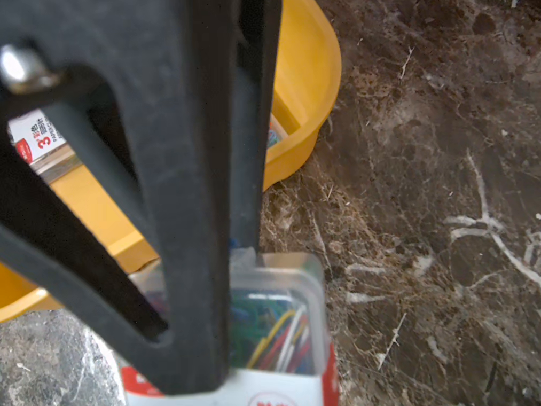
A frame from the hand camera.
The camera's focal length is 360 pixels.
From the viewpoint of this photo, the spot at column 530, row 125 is 24 cm away.
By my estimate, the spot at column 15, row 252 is 6 cm from the camera.
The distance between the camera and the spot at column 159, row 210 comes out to 5 cm.
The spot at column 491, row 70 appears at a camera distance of 25 cm.
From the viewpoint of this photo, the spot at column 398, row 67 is 26 cm away.
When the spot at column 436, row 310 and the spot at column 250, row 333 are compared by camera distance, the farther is the spot at column 436, row 310.
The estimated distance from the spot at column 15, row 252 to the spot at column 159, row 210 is 3 cm.
